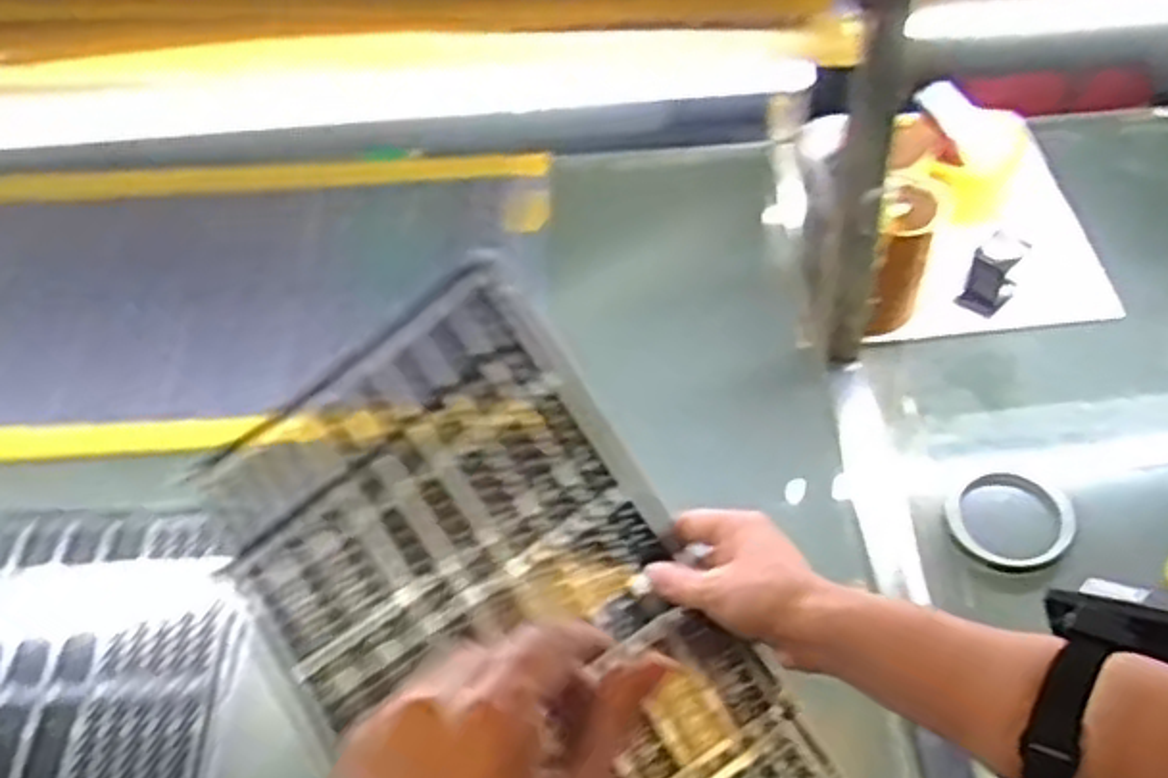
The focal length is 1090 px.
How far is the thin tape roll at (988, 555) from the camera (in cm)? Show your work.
Edge pixels: (944, 520), (1076, 520)
Actual size ≈ 9.2 cm
Size in the image = 1076 − 944 = 132 px
Depth = focal length × actual size ÷ size in the image = 1090 × 9.2 ÷ 132 = 76.0 cm
